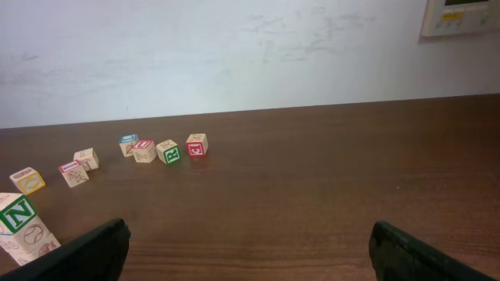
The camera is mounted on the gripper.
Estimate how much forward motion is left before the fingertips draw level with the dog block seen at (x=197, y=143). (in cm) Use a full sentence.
The gripper's remaining advance to be level with the dog block seen at (x=197, y=143) is 33.8 cm.
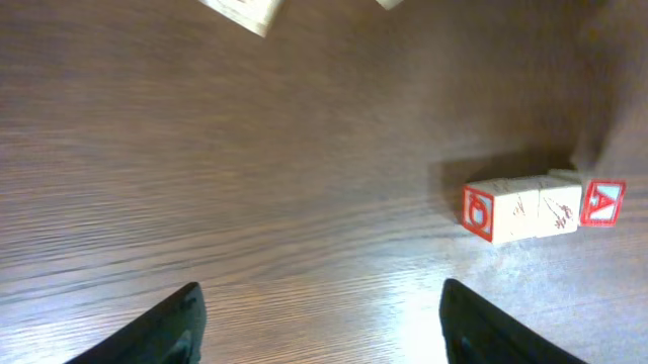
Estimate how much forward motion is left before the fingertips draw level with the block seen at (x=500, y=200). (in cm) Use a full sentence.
The gripper's remaining advance to be level with the block seen at (x=500, y=200) is 9.3 cm.
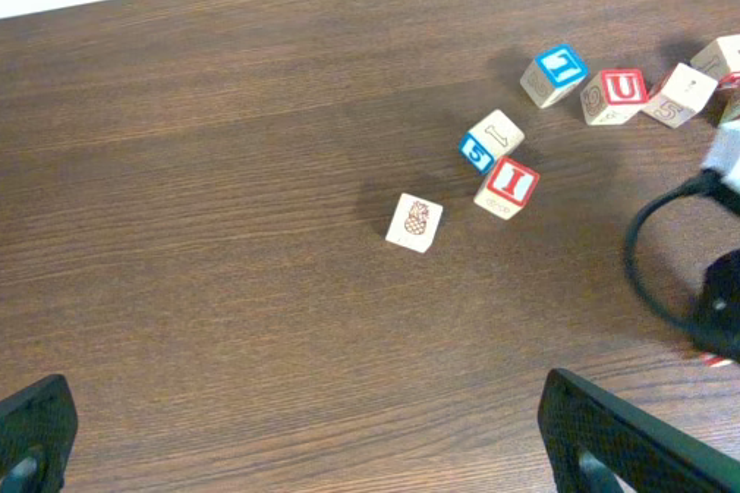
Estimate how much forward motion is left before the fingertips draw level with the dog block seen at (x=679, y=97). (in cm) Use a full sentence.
The gripper's remaining advance to be level with the dog block seen at (x=679, y=97) is 29.1 cm.
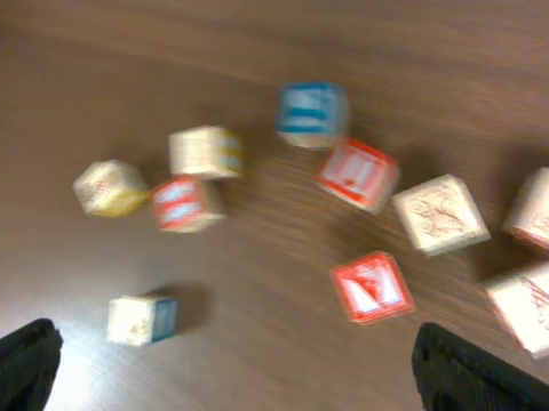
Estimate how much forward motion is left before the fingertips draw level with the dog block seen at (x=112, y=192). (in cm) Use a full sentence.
The gripper's remaining advance to be level with the dog block seen at (x=112, y=192) is 18.8 cm.
